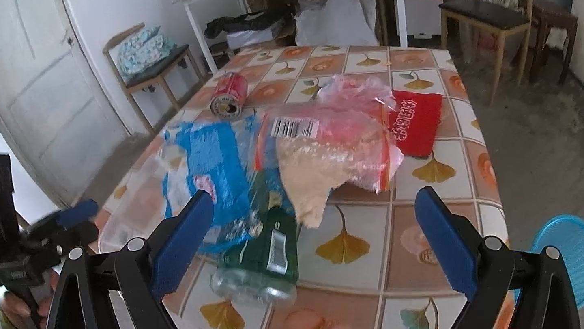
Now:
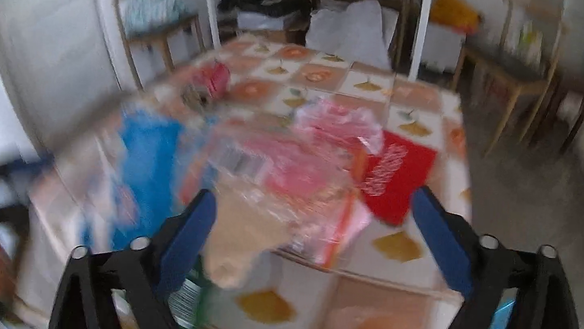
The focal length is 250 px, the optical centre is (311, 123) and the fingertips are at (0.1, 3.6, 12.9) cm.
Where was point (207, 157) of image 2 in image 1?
[263, 134]
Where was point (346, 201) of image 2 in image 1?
[383, 140]
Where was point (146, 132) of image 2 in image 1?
[199, 132]
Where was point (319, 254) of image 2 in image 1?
[375, 181]
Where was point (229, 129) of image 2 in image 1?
[270, 113]
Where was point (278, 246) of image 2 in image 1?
[341, 183]
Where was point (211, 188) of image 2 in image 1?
[277, 152]
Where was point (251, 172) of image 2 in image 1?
[306, 132]
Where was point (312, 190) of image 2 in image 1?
[355, 135]
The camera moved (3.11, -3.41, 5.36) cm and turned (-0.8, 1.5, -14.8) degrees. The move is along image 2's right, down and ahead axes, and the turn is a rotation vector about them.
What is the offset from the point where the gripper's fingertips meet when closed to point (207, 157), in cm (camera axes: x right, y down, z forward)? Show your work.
In image 1: (263, 134)
Lens distortion: too large to triangulate
Depth ≈ 18.2 cm
Right of the camera ≈ -8.1 cm
Down from the camera ≈ 2.7 cm
From the fingertips = (right, down, depth) − fingertips = (-8.1, 2.7, 18.2) − (0.1, 3.6, 12.9) = (-8.2, -0.9, 5.3) cm
Would the fingertips close on that exact spot? no
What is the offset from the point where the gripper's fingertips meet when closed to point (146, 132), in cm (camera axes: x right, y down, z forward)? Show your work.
In image 1: (199, 132)
Lens distortion: too large to triangulate
Depth ≈ 20.3 cm
Right of the camera ≈ -16.0 cm
Down from the camera ≈ 0.8 cm
From the fingertips = (right, down, depth) − fingertips = (-16.0, 0.8, 20.3) − (0.1, 3.6, 12.9) = (-16.1, -2.8, 7.4) cm
Would the fingertips close on that exact spot? no
